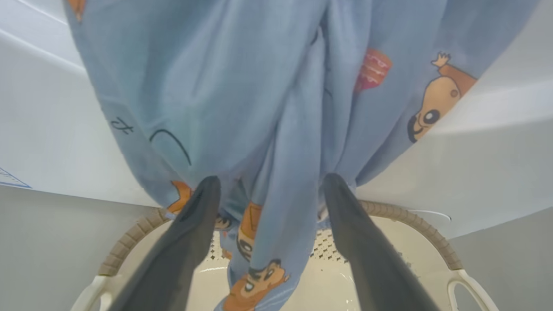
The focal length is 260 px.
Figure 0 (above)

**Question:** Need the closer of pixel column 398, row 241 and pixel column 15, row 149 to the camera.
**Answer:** Pixel column 15, row 149

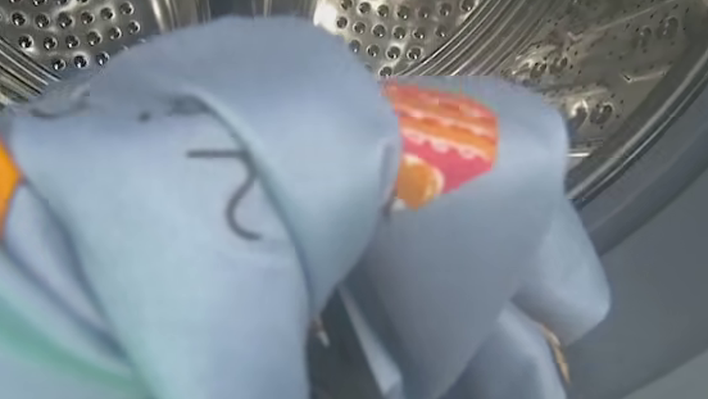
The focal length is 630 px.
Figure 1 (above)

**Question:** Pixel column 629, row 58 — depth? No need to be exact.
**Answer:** 38 centimeters

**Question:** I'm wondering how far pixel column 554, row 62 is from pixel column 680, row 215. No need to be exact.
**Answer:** 27 centimeters

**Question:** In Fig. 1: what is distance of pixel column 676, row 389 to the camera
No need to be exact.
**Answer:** 17 centimeters

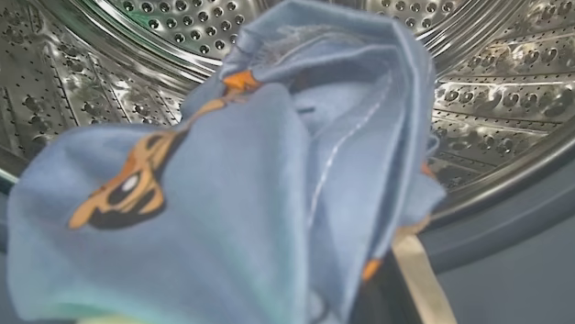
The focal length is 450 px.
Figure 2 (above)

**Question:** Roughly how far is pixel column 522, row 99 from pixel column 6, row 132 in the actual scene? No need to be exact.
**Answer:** 37 centimeters

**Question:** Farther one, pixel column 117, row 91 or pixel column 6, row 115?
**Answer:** Pixel column 117, row 91

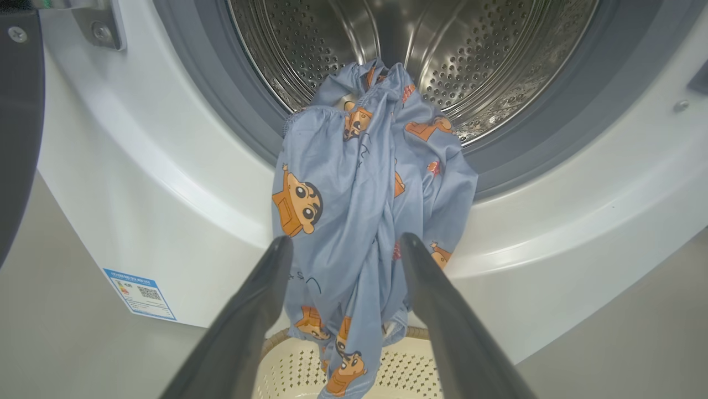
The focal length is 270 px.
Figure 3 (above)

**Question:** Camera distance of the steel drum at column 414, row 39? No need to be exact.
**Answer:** 47 centimeters

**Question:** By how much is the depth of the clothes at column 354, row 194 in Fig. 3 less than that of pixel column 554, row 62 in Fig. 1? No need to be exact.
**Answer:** 22 centimeters

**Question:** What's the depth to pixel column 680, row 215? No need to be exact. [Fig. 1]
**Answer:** 19 centimeters

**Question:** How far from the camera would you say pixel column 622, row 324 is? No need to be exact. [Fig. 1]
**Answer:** 19 centimeters

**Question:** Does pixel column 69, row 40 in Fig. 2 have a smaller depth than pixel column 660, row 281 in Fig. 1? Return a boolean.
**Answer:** False

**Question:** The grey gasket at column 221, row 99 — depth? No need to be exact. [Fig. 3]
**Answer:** 21 centimeters

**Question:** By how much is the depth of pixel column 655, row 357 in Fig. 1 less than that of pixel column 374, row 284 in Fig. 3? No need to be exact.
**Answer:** 5 centimeters

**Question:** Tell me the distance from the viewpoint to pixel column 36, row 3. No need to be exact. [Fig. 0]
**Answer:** 12 centimeters

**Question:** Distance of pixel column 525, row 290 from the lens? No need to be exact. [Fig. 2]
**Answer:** 16 centimeters

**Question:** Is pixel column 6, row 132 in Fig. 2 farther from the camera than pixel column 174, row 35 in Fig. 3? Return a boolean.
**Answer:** True

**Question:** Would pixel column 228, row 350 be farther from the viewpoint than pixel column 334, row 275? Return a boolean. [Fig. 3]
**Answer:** False

